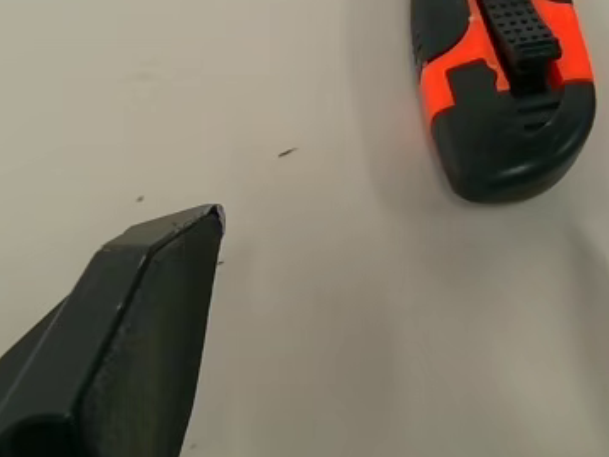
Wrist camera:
[INFO] depth to the surface at 443,347 (cm): 11.8
[INFO] the surface at 597,371/the surface at 341,41 closer to camera: surface at 597,371
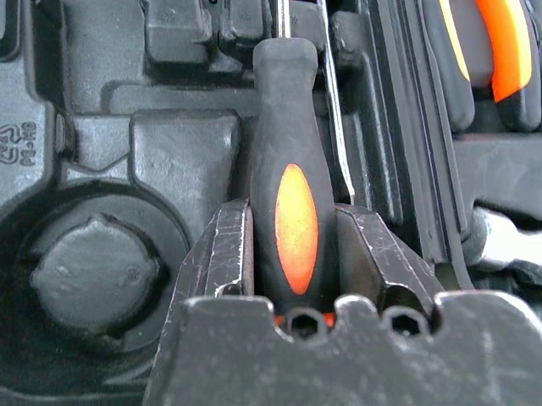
[INFO] depth to the surface at 516,34 (cm): 13.9
[INFO] the surface at 133,316/the surface at 399,210 closer to camera: surface at 133,316
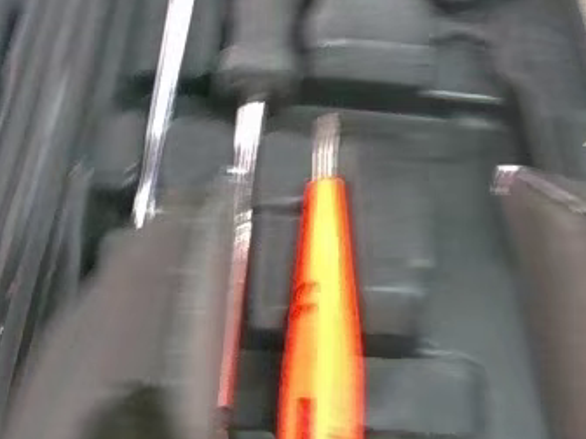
[INFO] depth to the surface at 415,354 (cm): 16.6
